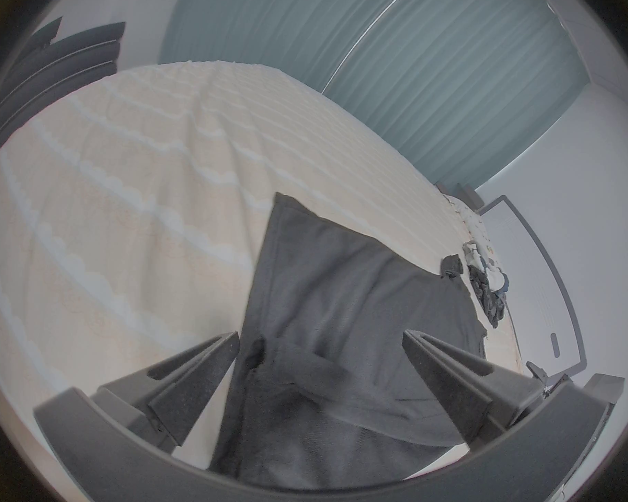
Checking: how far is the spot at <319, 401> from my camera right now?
0.110 metres.
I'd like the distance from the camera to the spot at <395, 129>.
1.202 metres.
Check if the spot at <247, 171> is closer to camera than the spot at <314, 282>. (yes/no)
No.
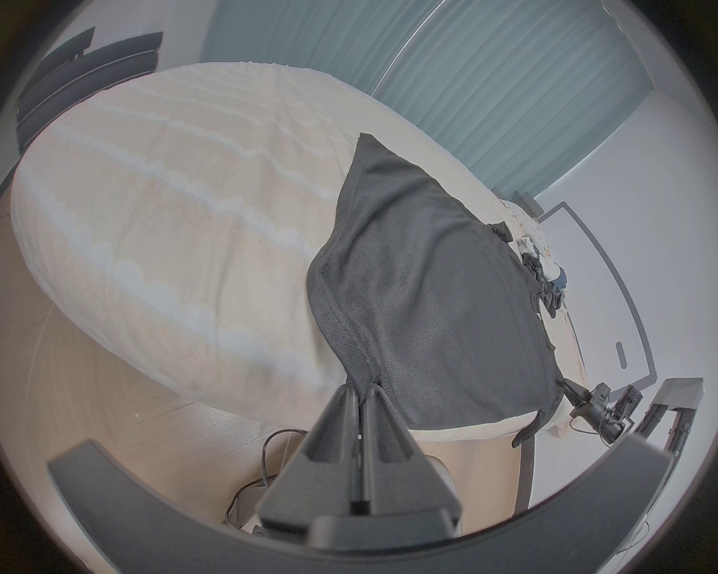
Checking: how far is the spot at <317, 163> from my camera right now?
0.197 metres.
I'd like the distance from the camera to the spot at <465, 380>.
0.156 metres.
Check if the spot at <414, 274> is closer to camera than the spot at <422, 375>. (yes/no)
No.
